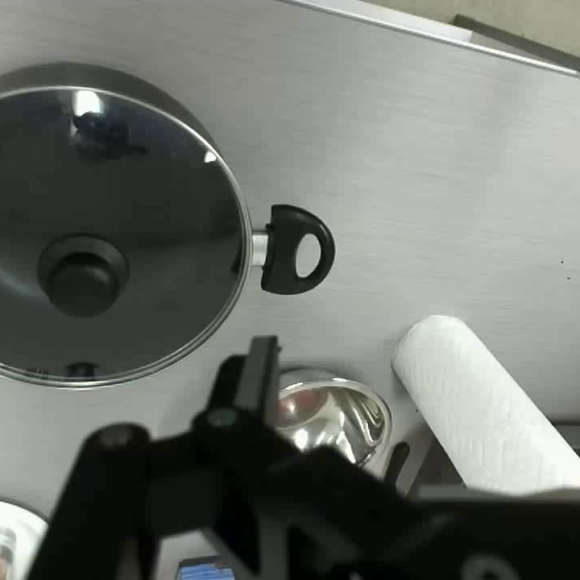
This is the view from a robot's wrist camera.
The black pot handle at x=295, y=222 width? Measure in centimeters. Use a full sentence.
The width of the black pot handle at x=295, y=222 is 5.5 cm.
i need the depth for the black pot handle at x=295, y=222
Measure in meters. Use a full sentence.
The estimated depth of the black pot handle at x=295, y=222 from the camera is 0.477 m.
